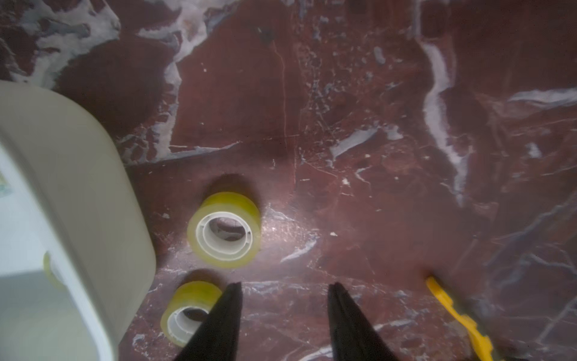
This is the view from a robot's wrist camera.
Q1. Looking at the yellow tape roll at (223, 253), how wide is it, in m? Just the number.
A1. 0.046

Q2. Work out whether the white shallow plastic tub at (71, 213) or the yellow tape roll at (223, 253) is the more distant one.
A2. yellow tape roll

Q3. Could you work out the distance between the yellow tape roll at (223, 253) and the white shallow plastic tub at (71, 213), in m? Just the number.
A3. 0.081

